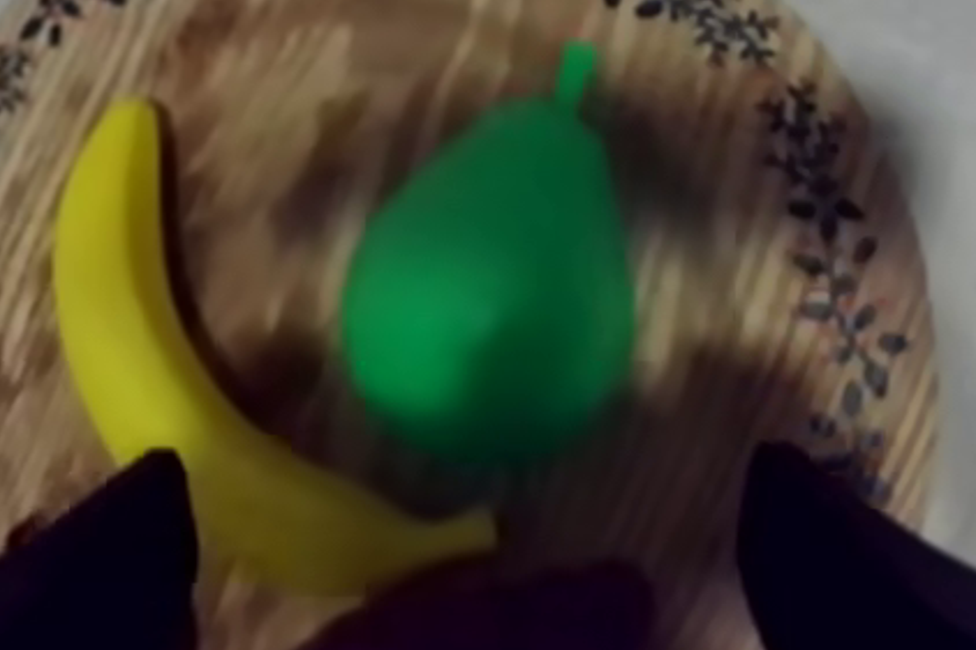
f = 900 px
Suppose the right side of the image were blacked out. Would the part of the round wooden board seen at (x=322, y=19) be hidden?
No.

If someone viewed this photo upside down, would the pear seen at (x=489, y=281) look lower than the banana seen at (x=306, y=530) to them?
Yes.

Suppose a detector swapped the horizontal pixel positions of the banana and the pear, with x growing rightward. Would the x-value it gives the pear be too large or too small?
Too small.

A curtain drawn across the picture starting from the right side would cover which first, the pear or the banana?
The pear.

